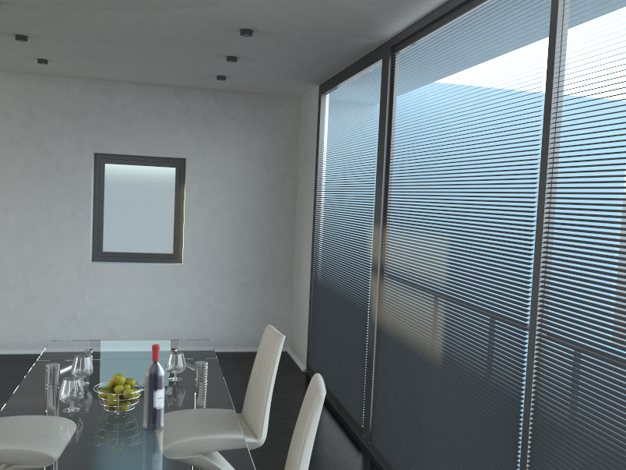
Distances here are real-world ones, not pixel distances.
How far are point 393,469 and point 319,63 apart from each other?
3060mm

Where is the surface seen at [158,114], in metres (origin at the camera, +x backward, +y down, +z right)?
(-7.02, -1.20, -1.54)

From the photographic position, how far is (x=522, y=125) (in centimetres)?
280

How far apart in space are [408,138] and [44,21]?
2.46m

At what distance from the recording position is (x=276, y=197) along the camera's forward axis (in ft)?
24.0

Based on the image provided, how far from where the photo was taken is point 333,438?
4773 millimetres

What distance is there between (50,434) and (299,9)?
8.33 ft

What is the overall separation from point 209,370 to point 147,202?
3972 mm

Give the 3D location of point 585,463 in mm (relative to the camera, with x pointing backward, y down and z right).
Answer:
(-2259, 764, 913)

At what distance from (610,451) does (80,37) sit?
4.36 m

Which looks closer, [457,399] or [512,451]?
[512,451]

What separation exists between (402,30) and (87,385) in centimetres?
269

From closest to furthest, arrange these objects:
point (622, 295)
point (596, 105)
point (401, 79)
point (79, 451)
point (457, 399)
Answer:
point (622, 295) < point (596, 105) < point (79, 451) < point (457, 399) < point (401, 79)

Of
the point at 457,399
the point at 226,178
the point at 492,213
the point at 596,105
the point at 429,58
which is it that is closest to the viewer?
the point at 596,105

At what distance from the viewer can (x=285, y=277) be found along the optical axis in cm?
740

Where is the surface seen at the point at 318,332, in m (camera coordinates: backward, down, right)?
(-6.08, 0.86, 0.05)

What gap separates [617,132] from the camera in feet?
7.11

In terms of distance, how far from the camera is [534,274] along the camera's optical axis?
2.62m

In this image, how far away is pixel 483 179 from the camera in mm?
3076

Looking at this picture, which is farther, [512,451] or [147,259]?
[147,259]

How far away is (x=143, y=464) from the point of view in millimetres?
2338

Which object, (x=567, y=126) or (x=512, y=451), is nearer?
(x=567, y=126)

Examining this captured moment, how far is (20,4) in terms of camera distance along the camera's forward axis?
163 inches
